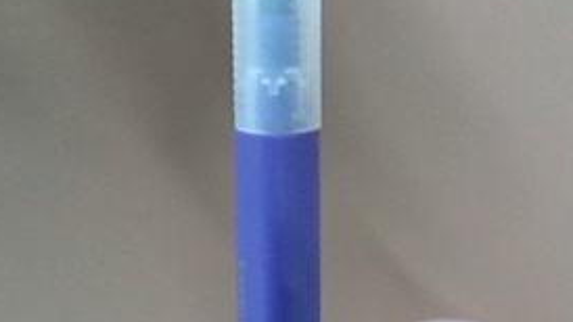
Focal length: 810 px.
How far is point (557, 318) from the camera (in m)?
0.38
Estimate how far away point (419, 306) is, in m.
0.37
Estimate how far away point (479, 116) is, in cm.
33.0
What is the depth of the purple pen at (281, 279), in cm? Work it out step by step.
Real size ≈ 1.4 cm
Edges: (239, 279), (318, 279)
Size in pixels = 318 − 239 = 79 px
Distance = focal length × real size ÷ size in pixels = 810 × 1.4 ÷ 79 = 14.4 cm
